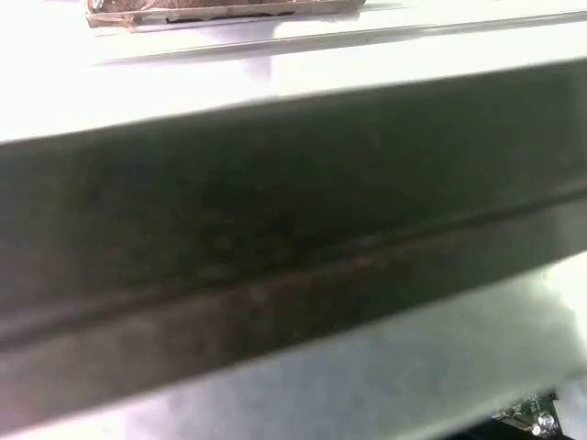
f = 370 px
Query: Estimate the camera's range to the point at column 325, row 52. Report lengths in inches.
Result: around 8.6 inches
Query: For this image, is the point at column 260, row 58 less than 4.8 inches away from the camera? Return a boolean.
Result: false
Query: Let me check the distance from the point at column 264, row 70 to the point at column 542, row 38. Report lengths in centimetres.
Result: around 21.1 centimetres
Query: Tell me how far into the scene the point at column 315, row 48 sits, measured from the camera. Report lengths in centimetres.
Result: around 21.8 centimetres
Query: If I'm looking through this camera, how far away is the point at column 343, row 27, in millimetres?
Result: around 224 millimetres
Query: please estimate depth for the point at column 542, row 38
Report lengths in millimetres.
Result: around 263 millimetres
